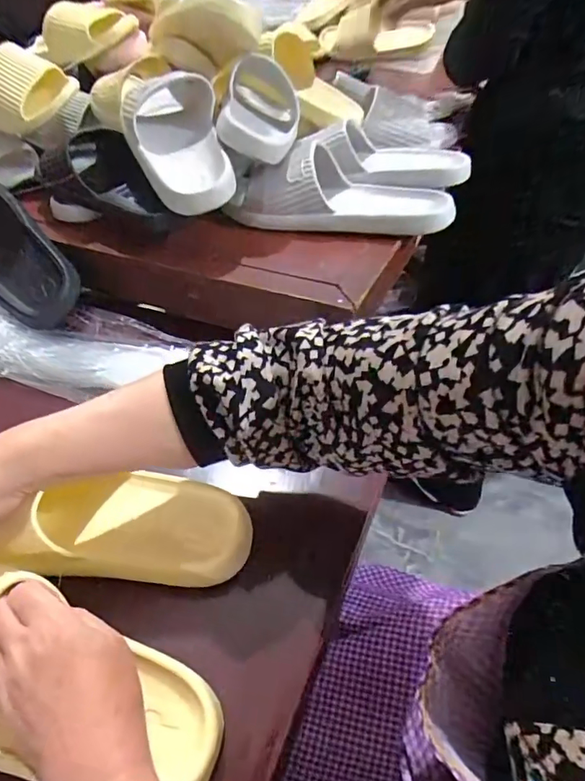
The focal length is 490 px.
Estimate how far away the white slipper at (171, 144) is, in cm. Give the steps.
Edge pixels: (158, 76), (195, 216)
Actual size across the line of sight ≈ 16.9 cm
Size in pixels = √((195 - 158)² + (216 - 76)²) = 145 px
Depth = focal length · actual size / size in pixels = 490 · 16.9 / 145 = 57.1 cm
